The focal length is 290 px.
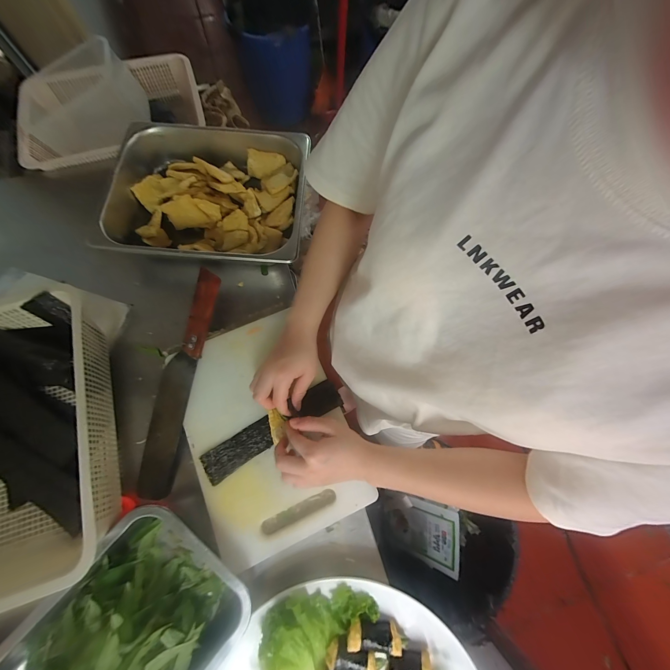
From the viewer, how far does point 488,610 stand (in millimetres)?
687

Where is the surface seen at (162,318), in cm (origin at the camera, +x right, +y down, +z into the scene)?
(-28.4, -2.8, 47.0)

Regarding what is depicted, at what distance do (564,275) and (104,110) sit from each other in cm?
87.7

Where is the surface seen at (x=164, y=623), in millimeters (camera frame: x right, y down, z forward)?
(-194, 328, 324)

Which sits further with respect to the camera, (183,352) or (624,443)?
(183,352)

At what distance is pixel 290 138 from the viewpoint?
0.503 metres

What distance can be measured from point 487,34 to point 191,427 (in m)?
0.480

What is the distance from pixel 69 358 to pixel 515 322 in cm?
55.3

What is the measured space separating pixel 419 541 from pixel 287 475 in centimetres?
73.0

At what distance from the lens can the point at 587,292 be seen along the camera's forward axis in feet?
0.529

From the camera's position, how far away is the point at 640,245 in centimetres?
13.7

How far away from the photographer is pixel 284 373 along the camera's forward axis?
37.5 cm

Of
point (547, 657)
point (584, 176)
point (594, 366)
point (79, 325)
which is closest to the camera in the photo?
point (584, 176)

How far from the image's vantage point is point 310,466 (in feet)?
1.139

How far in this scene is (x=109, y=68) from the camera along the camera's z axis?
0.559 metres

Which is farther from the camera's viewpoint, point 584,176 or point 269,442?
point 269,442

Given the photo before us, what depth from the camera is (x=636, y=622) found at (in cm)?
108.4

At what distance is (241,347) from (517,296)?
0.366 m

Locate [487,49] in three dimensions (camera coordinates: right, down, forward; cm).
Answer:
(8.3, -15.6, 15.5)

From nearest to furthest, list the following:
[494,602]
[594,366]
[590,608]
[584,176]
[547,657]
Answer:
[584,176] < [594,366] < [494,602] < [547,657] < [590,608]

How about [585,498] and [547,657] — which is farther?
[547,657]

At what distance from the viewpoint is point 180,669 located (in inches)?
12.75

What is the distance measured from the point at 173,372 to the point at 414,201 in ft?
1.313
